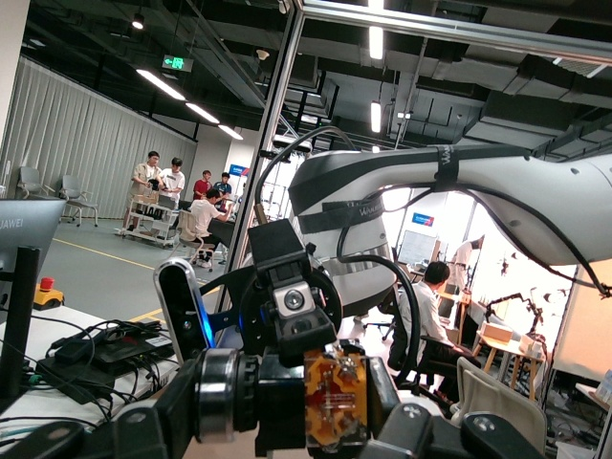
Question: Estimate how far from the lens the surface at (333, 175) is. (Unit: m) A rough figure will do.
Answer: 0.39 m

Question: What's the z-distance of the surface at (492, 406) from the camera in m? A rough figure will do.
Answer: 1.45 m

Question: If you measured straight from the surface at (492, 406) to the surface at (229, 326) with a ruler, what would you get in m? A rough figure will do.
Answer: 1.52 m

